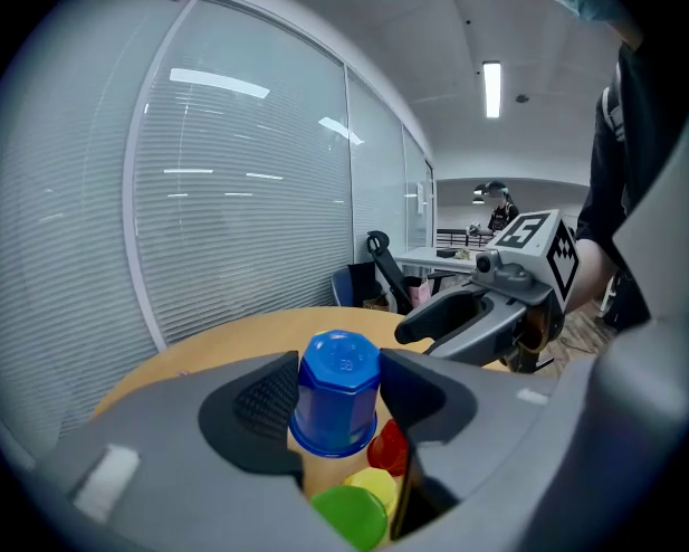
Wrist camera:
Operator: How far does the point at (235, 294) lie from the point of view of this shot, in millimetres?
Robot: 594
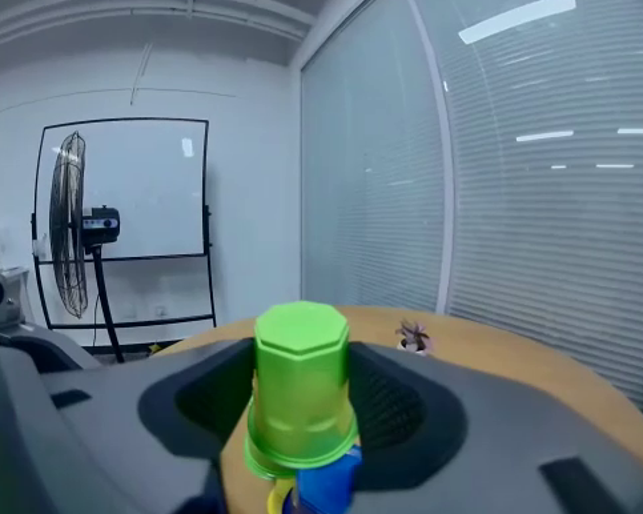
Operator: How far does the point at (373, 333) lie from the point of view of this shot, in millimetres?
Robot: 522
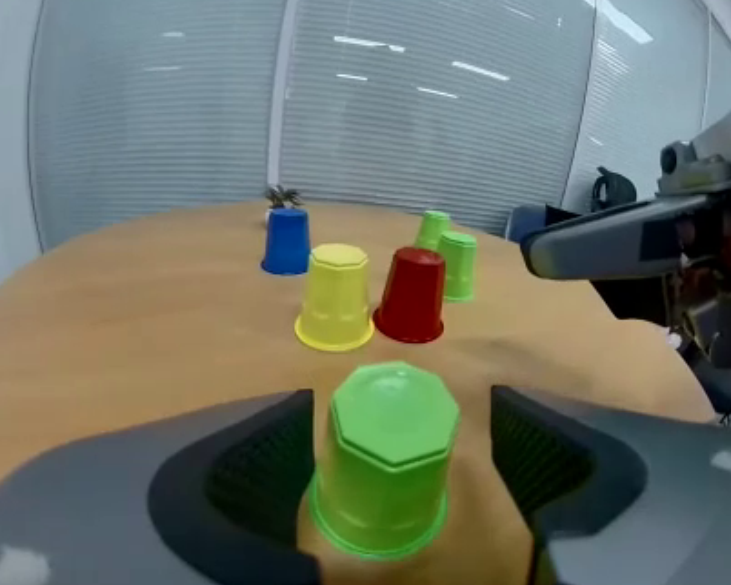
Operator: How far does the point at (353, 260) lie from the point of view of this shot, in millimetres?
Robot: 224
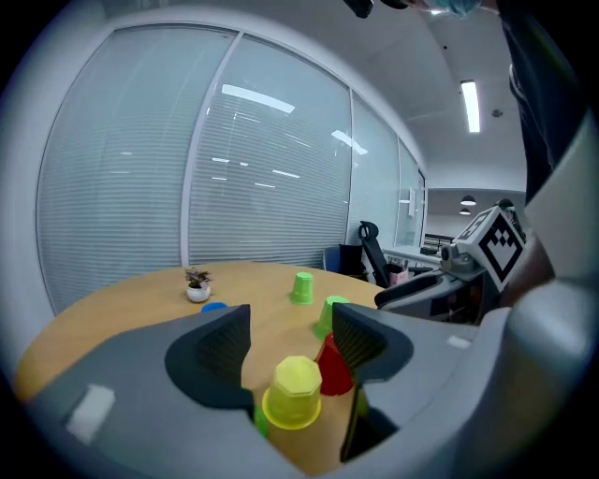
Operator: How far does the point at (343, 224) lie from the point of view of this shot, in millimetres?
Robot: 1108
